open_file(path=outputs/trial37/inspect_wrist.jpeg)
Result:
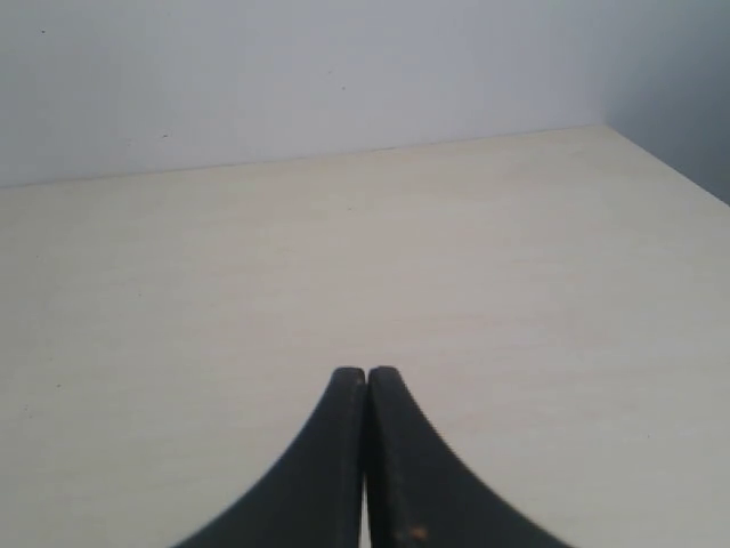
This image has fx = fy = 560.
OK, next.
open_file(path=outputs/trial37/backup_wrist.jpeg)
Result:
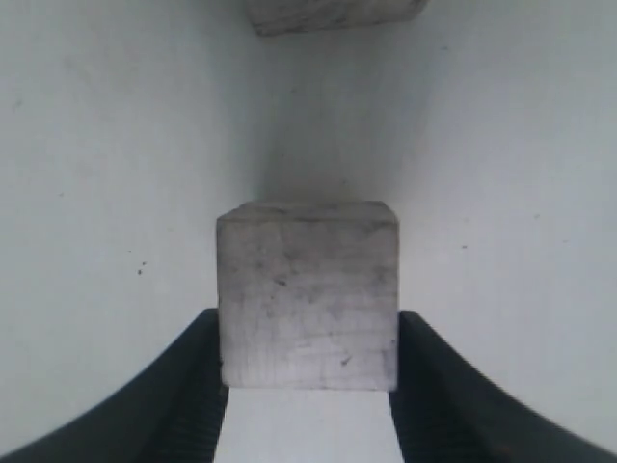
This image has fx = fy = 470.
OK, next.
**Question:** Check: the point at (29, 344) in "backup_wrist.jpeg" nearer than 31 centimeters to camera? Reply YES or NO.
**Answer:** YES.

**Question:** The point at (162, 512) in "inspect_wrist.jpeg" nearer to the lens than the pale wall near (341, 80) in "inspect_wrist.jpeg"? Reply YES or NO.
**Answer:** YES.

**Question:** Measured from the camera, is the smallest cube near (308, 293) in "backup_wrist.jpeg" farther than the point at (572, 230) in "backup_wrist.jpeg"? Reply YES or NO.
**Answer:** NO.

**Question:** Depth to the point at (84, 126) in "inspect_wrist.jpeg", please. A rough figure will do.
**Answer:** 64 centimeters.

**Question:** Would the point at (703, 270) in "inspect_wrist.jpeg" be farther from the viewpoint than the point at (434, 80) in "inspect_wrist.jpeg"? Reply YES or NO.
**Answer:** NO.

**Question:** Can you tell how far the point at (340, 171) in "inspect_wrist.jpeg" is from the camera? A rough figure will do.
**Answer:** 66 centimeters.

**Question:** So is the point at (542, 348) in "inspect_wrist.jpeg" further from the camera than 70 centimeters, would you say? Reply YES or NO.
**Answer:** NO.

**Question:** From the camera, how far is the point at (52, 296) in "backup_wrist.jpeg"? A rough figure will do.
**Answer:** 15 centimeters.

